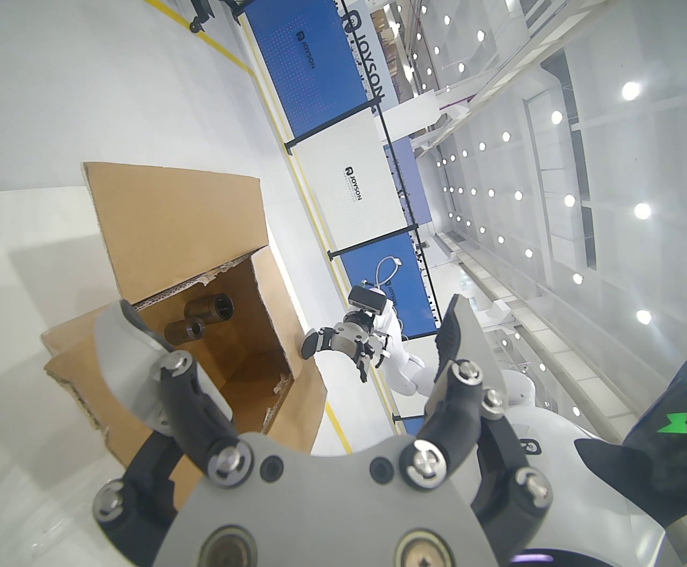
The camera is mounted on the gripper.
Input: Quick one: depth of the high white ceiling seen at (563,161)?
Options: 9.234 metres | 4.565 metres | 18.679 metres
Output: 4.565 metres
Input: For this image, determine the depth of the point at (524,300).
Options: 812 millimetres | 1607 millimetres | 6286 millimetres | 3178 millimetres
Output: 6286 millimetres
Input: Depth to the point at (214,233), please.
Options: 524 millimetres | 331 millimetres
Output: 331 millimetres
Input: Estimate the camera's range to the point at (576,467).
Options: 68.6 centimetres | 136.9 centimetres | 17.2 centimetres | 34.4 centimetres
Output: 34.4 centimetres
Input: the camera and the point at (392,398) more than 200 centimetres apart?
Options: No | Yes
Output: Yes
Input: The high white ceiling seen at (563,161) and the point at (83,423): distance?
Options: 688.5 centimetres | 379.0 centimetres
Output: 688.5 centimetres
